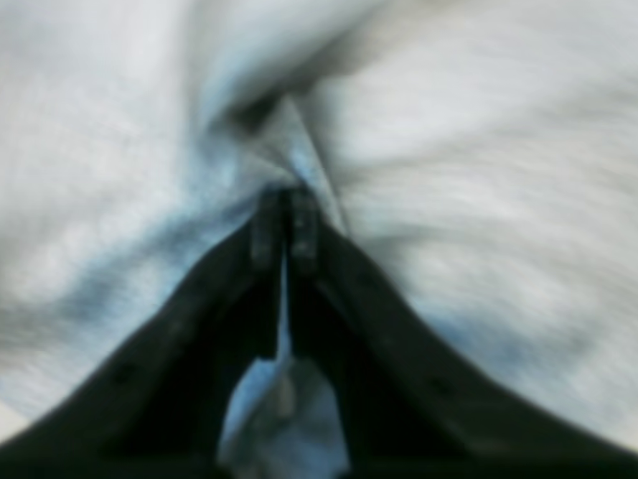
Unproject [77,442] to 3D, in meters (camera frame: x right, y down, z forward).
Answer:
(-0.032, 0.027, 0.048)

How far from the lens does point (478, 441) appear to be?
50 millimetres

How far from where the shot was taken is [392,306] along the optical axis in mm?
76

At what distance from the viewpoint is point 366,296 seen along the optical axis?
0.078 m

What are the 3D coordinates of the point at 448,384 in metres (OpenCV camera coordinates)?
(0.019, 0.022, 0.060)

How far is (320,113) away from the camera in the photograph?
114 millimetres

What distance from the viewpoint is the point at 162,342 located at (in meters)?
0.067

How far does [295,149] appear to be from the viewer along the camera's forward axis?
115mm

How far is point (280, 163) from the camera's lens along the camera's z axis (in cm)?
11.5

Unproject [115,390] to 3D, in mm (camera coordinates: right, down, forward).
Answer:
(-31, 23, 57)

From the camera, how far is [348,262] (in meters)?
0.089

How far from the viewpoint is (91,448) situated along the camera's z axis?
0.048m
